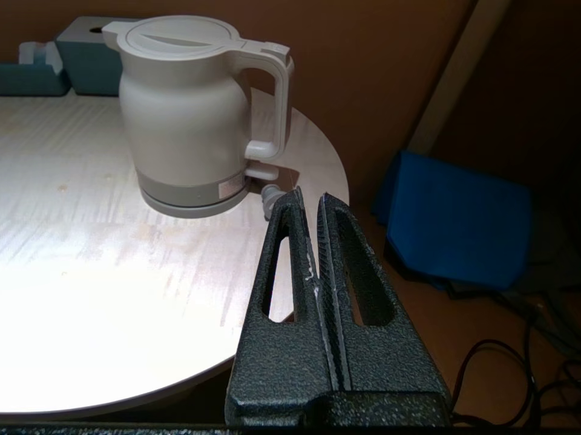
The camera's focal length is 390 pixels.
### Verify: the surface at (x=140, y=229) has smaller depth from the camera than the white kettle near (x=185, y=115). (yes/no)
no

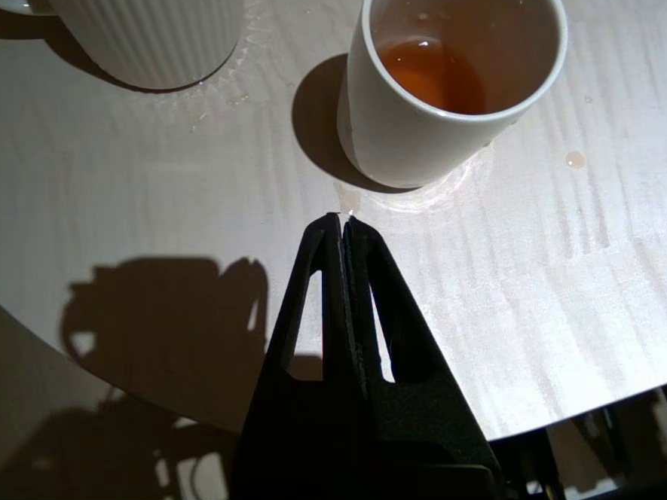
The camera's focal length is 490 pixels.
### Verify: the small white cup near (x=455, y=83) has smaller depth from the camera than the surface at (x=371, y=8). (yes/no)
no

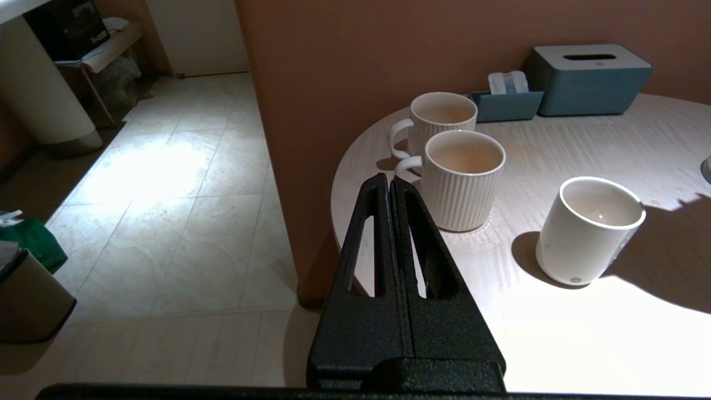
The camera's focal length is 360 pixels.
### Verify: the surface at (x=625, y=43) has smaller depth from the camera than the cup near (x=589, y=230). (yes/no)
no

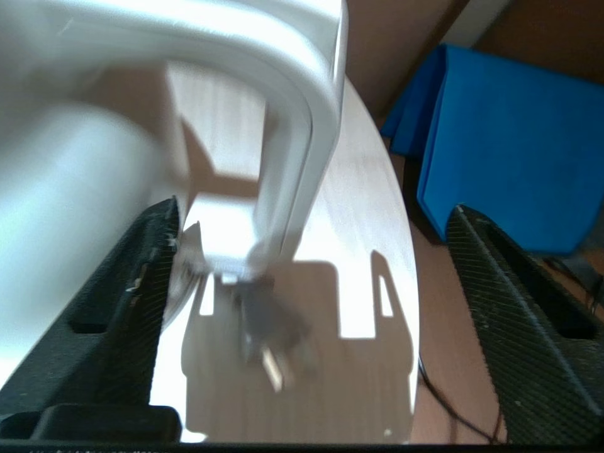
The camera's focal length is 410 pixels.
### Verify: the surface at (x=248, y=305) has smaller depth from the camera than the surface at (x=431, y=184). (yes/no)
yes

